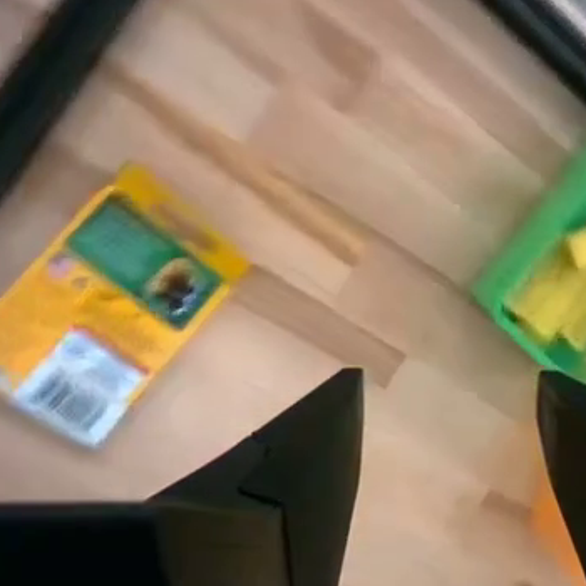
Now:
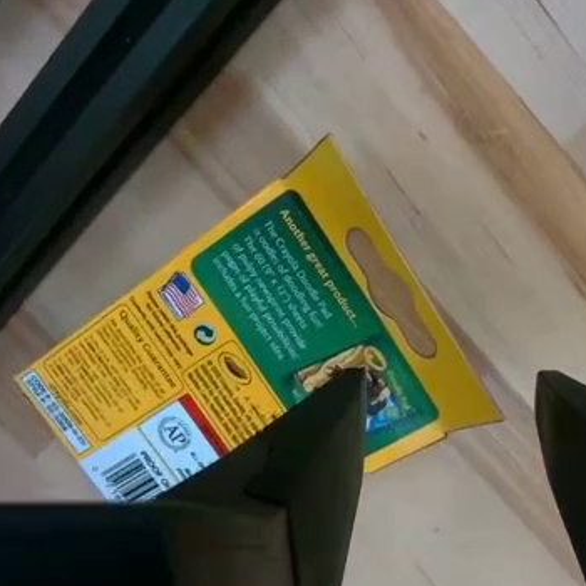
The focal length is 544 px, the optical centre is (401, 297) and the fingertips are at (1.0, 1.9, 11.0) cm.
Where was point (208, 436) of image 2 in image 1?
[98, 341]
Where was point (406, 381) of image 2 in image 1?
[202, 268]
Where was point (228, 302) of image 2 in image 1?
[93, 258]
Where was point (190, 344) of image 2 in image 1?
[72, 291]
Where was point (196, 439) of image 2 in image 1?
[90, 347]
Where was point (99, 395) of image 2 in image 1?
[16, 346]
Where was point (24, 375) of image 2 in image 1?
out of view
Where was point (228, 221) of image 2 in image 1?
[79, 217]
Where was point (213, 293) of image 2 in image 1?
[83, 256]
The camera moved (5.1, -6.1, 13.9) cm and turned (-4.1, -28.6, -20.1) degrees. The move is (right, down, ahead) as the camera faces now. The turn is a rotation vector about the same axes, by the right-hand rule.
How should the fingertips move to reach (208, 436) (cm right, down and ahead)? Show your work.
Match in image 1: (98, 341)
Lens distortion: small
With the camera's turn undone = (98, 341) rotated by (4.1, 28.6, 20.1) degrees = (400, 250)
Disparity in x = 400 - 208 = 192 px
Pixels from centre = 400 - 401 = -1 px
Depth = (focal length * move right - pixels from centre * move ahead) / disparity = (544 * 5.1 - (-1) * 13.9) / 192 = (2774.4 - (-13.9)) / 192 = 2788.3 / 192 = 14.5 cm
Right of the camera = (x - centre x) * depth / focal length = (208 - 401) * 14.5 / 544 = -5.1 cm
Down from the camera = (y - centre y) * depth / focal length = (436 - 297) * 14.5 / 544 = 3.7 cm
From the fingertips = (right, down, depth) - fingertips = (-5.1, 3.7, 14.5) - (1.0, 1.9, 11.0) = (-6.1, 1.8, 3.5) cm
Would closing now pinch that exact spot? no
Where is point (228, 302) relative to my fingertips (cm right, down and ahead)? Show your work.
Match in image 1: (93, 258)
Lens distortion: small
With the camera's turn undone = (93, 258) rotated by (4.1, 28.6, 20.1) degrees = (420, 178)
Disparity in x = 420 - 228 = 192 px
Pixels from centre = 420 - 401 = 19 px
Depth = (focal length * move right - pixels from centre * move ahead) / disparity = (544 * 5.1 - 19 * 13.9) / 192 = (2774.4 - 264.1) / 192 = 2510.3 / 192 = 13.1 cm
Right of the camera = (x - centre x) * depth / focal length = (228 - 401) * 13.1 / 544 = -4.2 cm
Down from the camera = (y - centre y) * depth / focal length = (302 - 297) * 13.1 / 544 = 0.1 cm
From the fingertips = (right, down, depth) - fingertips = (-4.2, 0.1, 13.1) - (1.0, 1.9, 11.0) = (-5.2, -1.8, 2.1) cm
Would closing now pinch that exact spot? no
